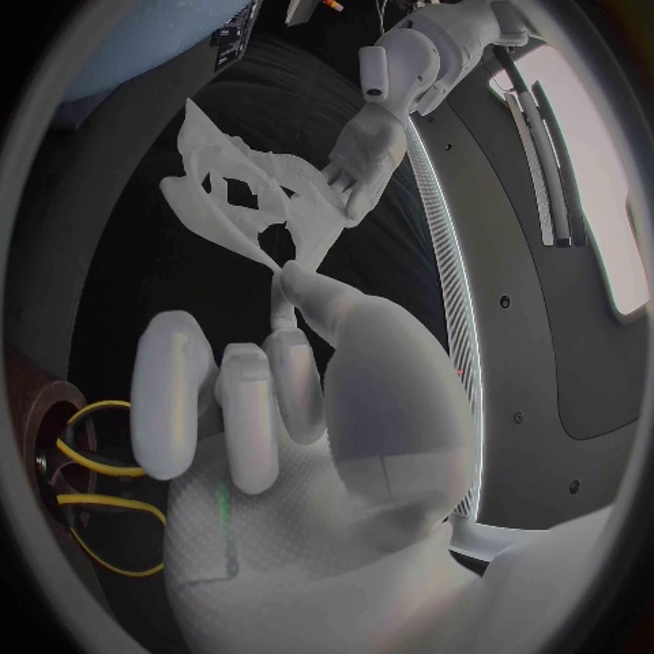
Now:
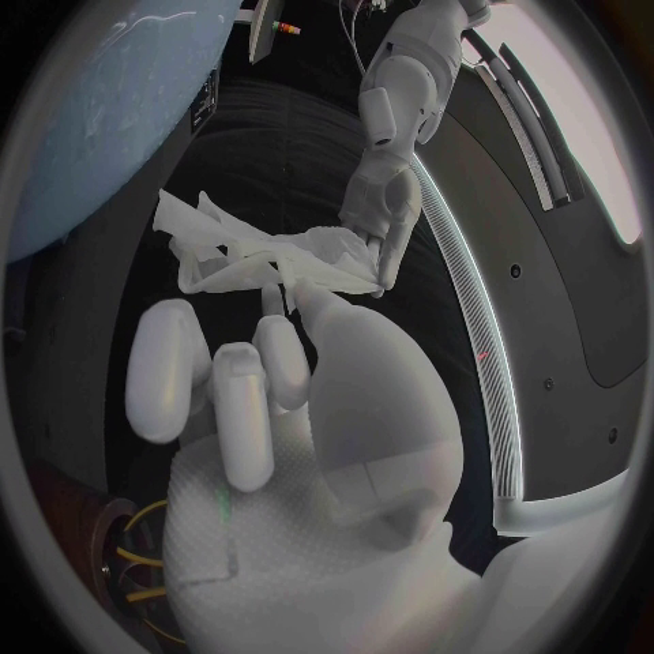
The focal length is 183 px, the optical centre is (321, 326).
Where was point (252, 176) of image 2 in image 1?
[264, 133]
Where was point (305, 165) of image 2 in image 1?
[319, 138]
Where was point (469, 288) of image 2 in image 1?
[457, 304]
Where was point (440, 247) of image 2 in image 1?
[437, 257]
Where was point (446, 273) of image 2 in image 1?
[437, 283]
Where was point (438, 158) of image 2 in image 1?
[451, 172]
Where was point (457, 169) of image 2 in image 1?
[467, 188]
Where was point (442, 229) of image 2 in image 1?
[441, 240]
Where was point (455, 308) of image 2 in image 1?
[440, 319]
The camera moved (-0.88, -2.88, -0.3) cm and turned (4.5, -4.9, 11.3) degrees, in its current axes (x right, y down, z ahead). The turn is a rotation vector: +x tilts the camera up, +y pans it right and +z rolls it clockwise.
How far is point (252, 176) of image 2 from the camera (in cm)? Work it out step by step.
Same point in image 1: (264, 133)
Lens distortion: too large to triangulate
Depth ~ 67.2 cm
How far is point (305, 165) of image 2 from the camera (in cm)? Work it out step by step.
Same point in image 1: (319, 138)
Lens distortion: too large to triangulate
Depth ~ 84.4 cm
